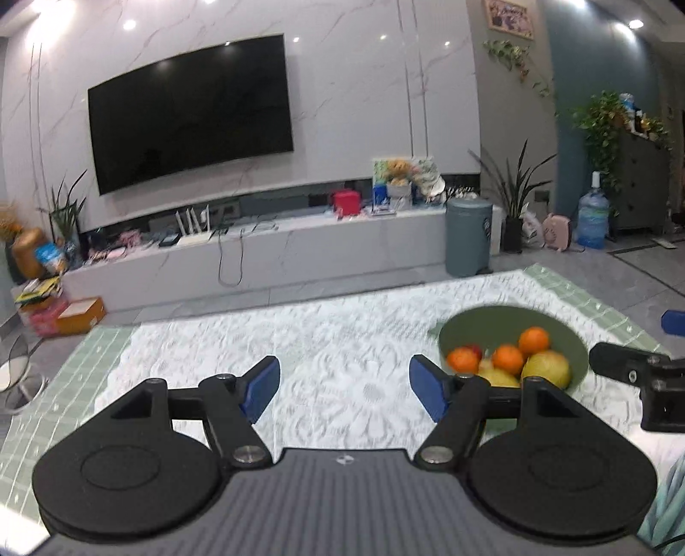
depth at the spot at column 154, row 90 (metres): 1.3
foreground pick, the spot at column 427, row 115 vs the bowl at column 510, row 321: bowl at column 510, row 321
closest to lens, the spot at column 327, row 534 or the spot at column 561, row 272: spot at column 327, row 534
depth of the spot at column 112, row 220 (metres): 1.6
